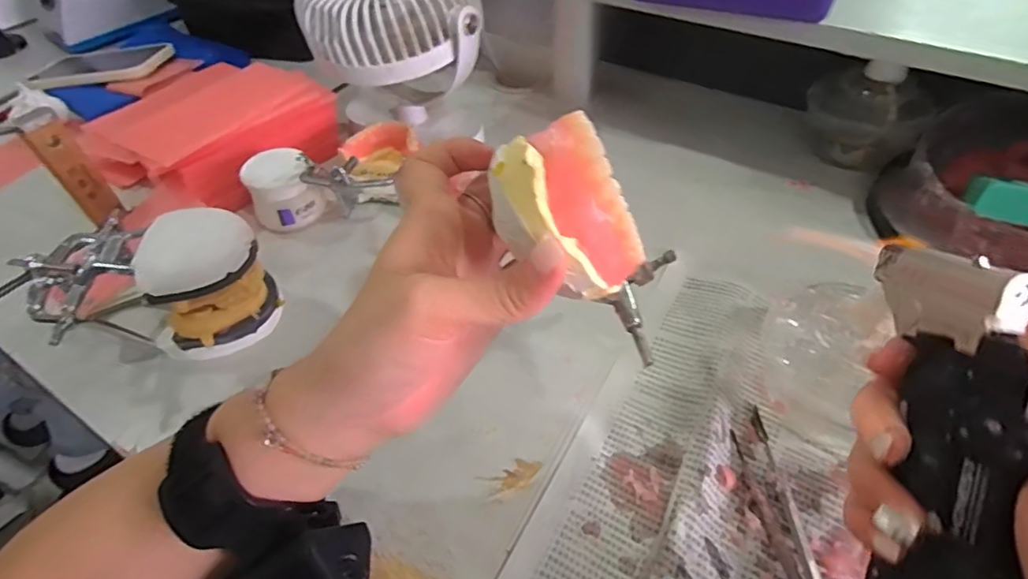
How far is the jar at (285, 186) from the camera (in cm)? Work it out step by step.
Opposite edges: (261, 151), (300, 228)
Physical size ≈ 6.8 cm
Size in the image = √((300 − 261)² + (228 − 151)²) = 86 px
Focal length ≈ 540 px
Depth = focal length × physical size ÷ size in the image = 540 × 6.8 ÷ 86 = 42.7 cm
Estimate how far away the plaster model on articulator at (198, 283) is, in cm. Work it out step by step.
Opposite edges: (180, 209), (231, 354)
Physical size ≈ 9.8 cm
Size in the image = √((231 − 180)² + (354 − 209)²) = 154 px
Depth = focal length × physical size ÷ size in the image = 540 × 9.8 ÷ 154 = 34.4 cm
